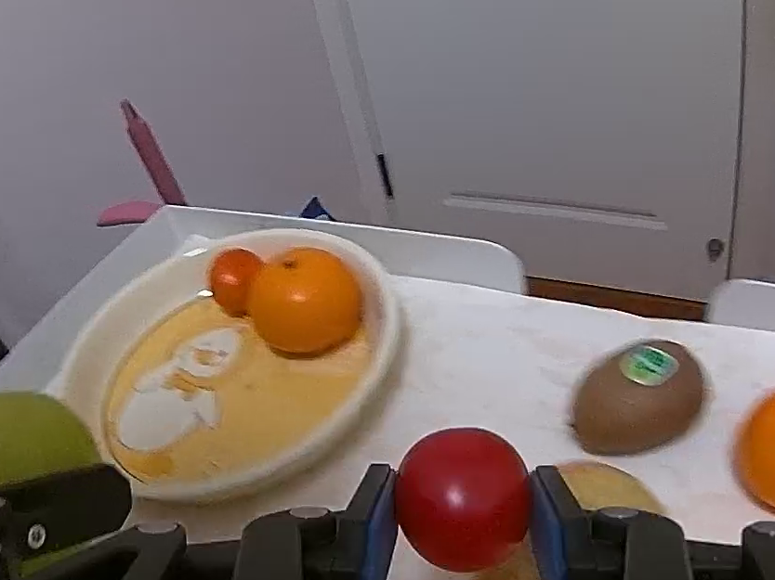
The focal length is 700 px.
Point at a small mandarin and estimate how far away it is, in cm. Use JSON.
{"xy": [233, 279], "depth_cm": 39.0}
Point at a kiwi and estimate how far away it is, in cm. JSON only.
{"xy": [640, 398], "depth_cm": 28.4}
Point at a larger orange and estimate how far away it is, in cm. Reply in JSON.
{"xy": [306, 301], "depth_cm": 34.7}
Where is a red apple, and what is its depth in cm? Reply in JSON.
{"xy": [464, 511], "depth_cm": 12.9}
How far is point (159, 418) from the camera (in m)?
0.351
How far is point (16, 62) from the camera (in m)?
0.717
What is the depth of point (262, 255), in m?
0.422
